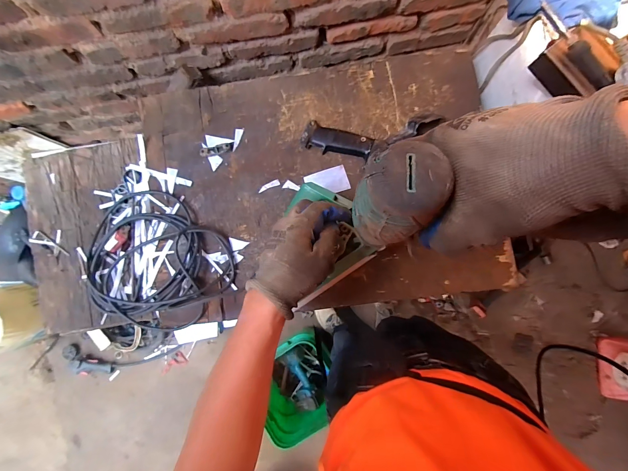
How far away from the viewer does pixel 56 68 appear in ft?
2.295

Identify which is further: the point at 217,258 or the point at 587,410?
the point at 587,410

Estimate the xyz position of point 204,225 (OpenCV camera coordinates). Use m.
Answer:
(-0.218, -0.020, 0.584)

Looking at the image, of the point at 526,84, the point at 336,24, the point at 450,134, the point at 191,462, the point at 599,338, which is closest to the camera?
the point at 450,134

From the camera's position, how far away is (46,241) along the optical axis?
0.610 m

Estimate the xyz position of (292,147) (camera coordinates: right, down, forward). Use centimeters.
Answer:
(-4.3, -17.7, 58.6)

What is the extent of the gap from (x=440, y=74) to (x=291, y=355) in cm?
107.9

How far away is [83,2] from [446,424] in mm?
890

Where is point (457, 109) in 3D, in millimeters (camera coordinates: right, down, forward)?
(275, -243, 561)

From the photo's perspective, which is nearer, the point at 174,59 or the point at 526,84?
the point at 526,84

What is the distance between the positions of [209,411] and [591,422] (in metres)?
1.660

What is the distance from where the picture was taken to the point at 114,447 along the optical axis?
1443mm

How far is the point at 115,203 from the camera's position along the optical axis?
23.92 inches

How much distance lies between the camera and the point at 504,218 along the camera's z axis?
0.157 metres

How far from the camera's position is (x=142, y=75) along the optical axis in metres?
0.760

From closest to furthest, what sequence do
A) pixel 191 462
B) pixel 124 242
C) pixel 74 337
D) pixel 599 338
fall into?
pixel 191 462 < pixel 124 242 < pixel 599 338 < pixel 74 337

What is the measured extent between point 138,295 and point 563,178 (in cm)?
67.2

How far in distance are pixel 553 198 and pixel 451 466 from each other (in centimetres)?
24.0

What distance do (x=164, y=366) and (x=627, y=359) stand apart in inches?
78.22

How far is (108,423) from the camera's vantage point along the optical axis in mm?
1410

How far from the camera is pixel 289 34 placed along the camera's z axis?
27.99 inches

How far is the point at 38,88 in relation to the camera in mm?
756

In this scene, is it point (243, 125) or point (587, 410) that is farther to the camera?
point (587, 410)
